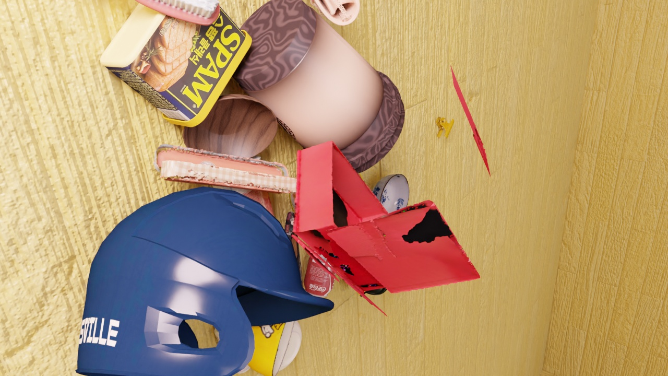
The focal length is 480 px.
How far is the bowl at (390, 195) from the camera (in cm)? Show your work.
Opposite edges: (390, 174), (390, 213)
Physical span ≈ 7.9 cm
Span in the image = 213 − 174 = 39 px
Depth = focal length × physical span / span in the image = 480 × 7.9 / 39 = 97.2 cm
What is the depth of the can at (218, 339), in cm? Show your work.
Opposite edges: (213, 329), (249, 369)
Physical span ≈ 8.3 cm
Span in the image = √((249 − 213)² + (369 − 329)²) = 54 px
Depth = focal length × physical span / span in the image = 480 × 8.3 / 54 = 73.8 cm
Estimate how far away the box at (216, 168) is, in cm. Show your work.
Opposite edges: (155, 160), (296, 179)
Physical span ≈ 18.1 cm
Span in the image = √((296 − 155)² + (179 − 160)²) = 142 px
Depth = focal length × physical span / span in the image = 480 × 18.1 / 142 = 61.2 cm
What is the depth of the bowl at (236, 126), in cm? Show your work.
Opposite edges: (183, 129), (277, 129)
Physical span ≈ 12.1 cm
Span in the image = 277 − 183 = 94 px
Depth = focal length × physical span / span in the image = 480 × 12.1 / 94 = 61.8 cm
